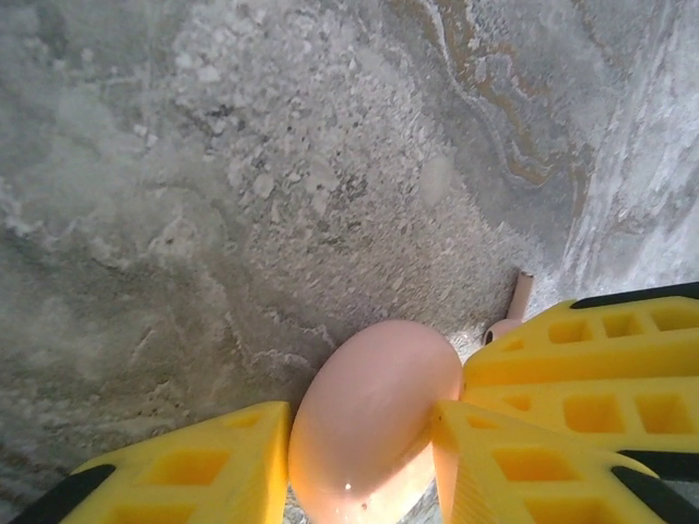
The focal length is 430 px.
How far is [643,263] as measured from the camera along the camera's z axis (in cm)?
28.2

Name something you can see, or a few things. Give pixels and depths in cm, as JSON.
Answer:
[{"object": "marble table", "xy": [218, 164], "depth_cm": 7.0}]

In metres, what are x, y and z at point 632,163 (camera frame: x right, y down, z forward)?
(0.138, -0.048, 0.205)

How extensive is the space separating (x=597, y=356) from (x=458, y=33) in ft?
0.264

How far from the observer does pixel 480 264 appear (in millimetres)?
136

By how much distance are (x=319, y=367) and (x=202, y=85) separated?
0.212ft

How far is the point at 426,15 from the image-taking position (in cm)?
9.0

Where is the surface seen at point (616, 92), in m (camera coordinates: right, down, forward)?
(0.106, -0.067, 0.167)

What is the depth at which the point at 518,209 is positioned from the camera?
0.466 ft

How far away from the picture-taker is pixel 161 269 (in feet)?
0.225

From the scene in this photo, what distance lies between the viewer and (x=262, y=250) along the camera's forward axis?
8.0 cm

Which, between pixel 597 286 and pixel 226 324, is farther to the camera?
pixel 597 286

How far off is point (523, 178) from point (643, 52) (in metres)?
0.094

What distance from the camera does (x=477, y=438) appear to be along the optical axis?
0.228ft

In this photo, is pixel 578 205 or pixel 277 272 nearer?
pixel 277 272

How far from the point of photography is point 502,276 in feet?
0.489

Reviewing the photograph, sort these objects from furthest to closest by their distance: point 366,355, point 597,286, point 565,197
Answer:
point 597,286
point 565,197
point 366,355

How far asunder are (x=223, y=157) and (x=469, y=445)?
61mm
